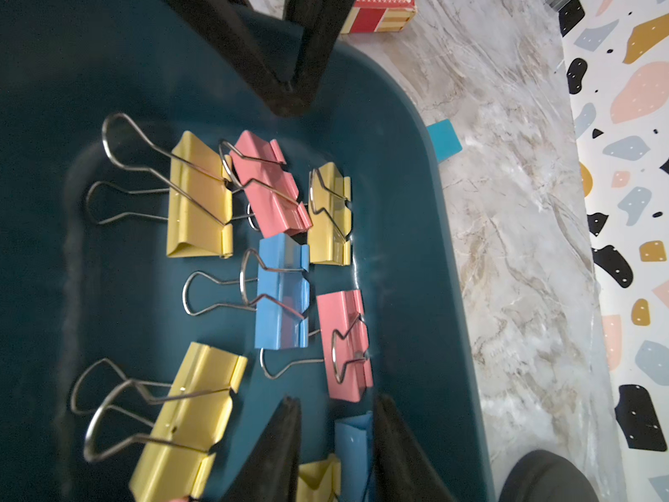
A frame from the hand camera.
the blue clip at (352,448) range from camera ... 5.6 in
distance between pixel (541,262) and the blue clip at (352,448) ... 9.5 in
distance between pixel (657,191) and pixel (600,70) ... 6.7 in
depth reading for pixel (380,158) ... 6.0 in
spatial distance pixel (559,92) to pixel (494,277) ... 11.1 in
